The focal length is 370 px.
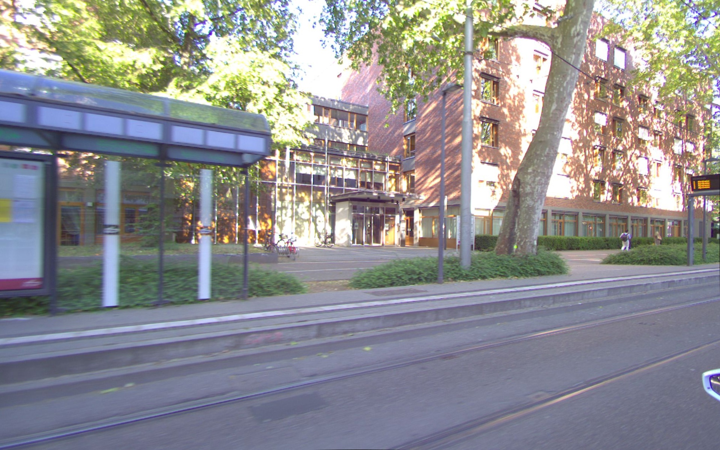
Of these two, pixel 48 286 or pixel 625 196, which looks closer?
pixel 48 286

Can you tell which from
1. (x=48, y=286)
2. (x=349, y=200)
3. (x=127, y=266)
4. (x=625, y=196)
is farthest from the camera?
(x=625, y=196)

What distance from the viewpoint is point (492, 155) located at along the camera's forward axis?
27.0 m

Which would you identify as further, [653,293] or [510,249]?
[510,249]

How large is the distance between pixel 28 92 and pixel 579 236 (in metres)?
32.9

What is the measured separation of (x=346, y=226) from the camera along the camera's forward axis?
26932 mm

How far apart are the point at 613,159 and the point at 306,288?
124 feet

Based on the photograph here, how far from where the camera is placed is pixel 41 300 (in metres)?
5.41

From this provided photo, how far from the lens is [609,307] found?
7419 millimetres

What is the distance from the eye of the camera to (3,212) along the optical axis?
4877 millimetres

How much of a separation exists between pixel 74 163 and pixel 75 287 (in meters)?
13.1

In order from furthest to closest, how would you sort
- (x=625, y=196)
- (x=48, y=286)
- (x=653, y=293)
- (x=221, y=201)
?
(x=625, y=196) → (x=221, y=201) → (x=653, y=293) → (x=48, y=286)

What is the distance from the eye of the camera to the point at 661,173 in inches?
1615

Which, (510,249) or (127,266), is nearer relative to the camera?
(127,266)

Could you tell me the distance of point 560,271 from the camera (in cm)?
1087

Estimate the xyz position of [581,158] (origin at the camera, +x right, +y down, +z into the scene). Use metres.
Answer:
(19.44, -5.93, 32.84)

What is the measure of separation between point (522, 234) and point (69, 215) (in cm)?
2172

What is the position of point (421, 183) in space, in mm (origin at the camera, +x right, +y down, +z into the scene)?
(4715, -3427, 29481)

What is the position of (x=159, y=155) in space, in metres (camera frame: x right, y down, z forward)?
(-3.09, -1.05, 5.62)

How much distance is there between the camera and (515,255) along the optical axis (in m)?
10.7

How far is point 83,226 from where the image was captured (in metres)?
19.2

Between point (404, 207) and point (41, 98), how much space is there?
28.5m

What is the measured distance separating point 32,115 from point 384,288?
5943 millimetres
